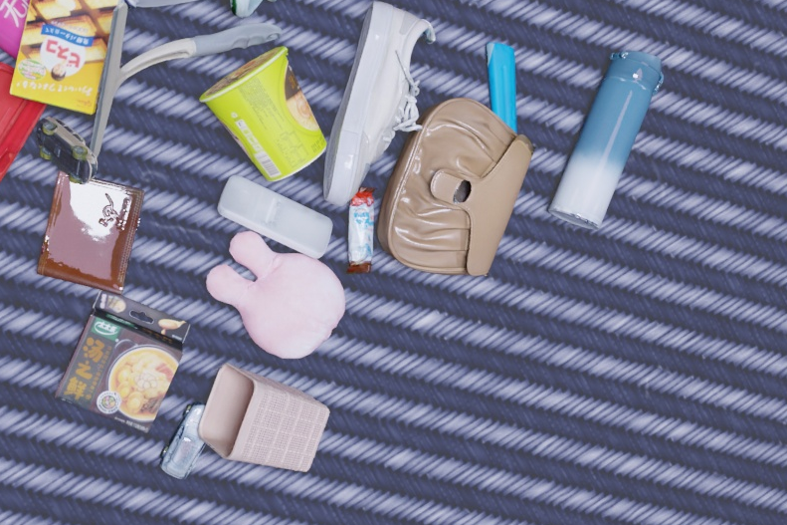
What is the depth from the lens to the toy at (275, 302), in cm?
104.8
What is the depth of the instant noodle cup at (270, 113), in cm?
102.1
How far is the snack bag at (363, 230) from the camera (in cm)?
107.1
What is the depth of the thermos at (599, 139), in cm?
110.0
